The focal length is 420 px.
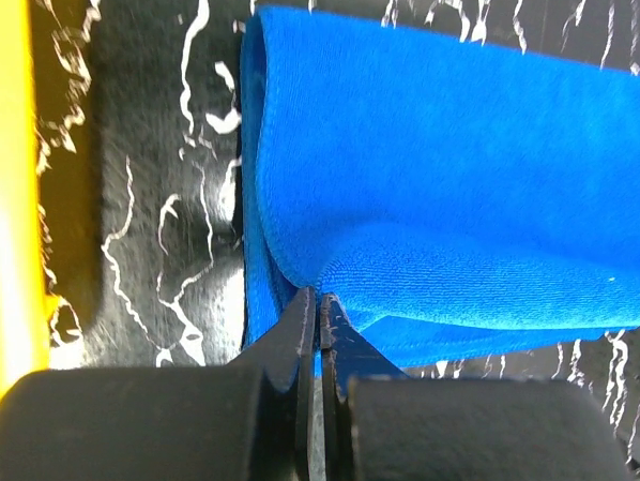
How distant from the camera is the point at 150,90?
0.18 metres

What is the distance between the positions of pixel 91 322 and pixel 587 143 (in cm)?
29.4

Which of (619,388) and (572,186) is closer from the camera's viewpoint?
(572,186)

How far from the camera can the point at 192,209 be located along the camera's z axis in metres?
0.20

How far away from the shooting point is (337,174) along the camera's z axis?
0.19m

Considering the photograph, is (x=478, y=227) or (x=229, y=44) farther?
(x=478, y=227)

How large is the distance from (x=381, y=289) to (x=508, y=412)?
125 millimetres

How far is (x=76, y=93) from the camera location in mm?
174

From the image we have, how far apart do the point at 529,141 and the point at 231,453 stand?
25.4cm

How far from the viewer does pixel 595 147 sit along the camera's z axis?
10.05 inches

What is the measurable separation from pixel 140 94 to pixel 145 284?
8.5 centimetres

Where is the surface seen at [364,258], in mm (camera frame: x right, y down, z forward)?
(17, 7, 159)

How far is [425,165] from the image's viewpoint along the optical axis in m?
0.21

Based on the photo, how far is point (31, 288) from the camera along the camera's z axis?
15.4 cm

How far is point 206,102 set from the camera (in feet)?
0.63

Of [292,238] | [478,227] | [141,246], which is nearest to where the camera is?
[292,238]

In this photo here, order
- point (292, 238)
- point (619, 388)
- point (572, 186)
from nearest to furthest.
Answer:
point (292, 238)
point (572, 186)
point (619, 388)

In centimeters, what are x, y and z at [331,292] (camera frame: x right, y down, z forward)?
(0.4, 1.8, 14.4)

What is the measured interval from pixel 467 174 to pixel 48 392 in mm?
218

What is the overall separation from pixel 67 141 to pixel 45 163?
13 millimetres

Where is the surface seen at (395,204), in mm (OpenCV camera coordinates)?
(37, -18, 202)

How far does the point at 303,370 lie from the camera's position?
82 millimetres
